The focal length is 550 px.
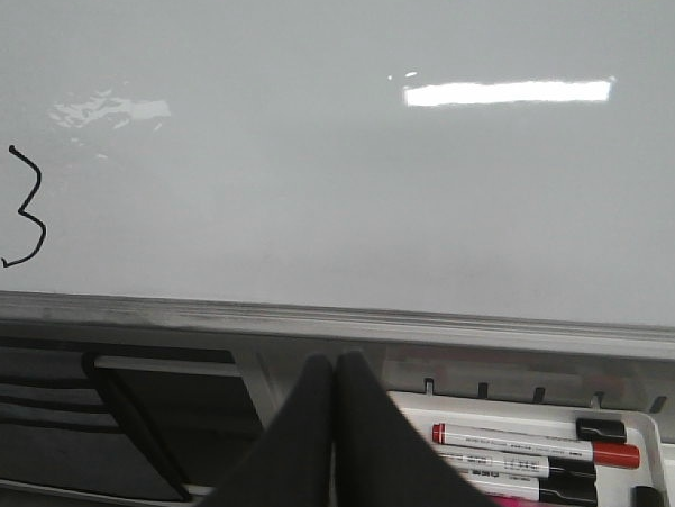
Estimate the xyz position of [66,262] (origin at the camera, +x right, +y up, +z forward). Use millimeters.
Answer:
(-177, -6, 362)

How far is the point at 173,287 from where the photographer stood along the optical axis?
0.350m

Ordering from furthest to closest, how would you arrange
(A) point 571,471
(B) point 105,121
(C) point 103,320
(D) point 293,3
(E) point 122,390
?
(E) point 122,390 > (A) point 571,471 > (C) point 103,320 > (B) point 105,121 > (D) point 293,3

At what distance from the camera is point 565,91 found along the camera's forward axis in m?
0.268

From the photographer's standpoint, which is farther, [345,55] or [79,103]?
[79,103]

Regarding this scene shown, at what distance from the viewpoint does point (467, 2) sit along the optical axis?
10.47 inches

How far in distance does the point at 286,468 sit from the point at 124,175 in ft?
0.985

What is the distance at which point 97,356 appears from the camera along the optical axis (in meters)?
0.479

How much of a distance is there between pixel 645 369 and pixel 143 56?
1.082 ft

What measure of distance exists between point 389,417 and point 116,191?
0.299 metres

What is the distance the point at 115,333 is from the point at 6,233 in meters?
0.096

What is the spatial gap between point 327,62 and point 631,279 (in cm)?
19.5

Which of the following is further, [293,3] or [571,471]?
[571,471]

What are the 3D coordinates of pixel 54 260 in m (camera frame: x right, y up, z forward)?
(-0.186, -0.004, 0.364)

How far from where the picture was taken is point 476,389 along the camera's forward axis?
0.427m

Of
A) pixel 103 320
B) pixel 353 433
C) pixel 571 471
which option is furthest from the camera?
pixel 571 471

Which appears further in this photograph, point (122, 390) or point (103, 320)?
point (122, 390)

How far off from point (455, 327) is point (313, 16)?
18.5cm

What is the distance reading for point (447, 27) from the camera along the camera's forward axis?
271 mm

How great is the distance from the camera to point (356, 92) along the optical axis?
0.955 feet

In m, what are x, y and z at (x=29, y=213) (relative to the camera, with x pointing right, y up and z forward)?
(-0.199, 0.026, 0.359)

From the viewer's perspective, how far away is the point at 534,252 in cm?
29.5

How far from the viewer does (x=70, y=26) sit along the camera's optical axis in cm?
31.7
